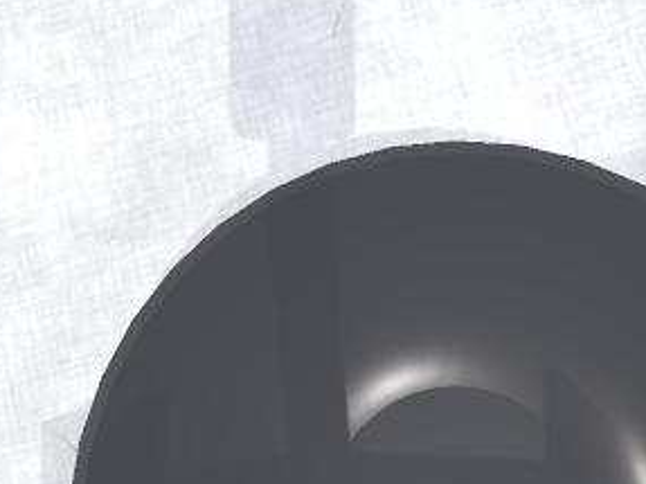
The surface at (572, 106) lies at a distance from the surface at (575, 138) of about 0.9 cm.
The distance between the lens and the surface at (250, 354) is 25.4 cm.
Relative to the camera, the surface at (575, 138) sits at a depth of 28.2 cm.
The surface at (572, 106) appears at a camera distance of 28.4 cm.
The surface at (266, 217) sits 23.2 cm from the camera.
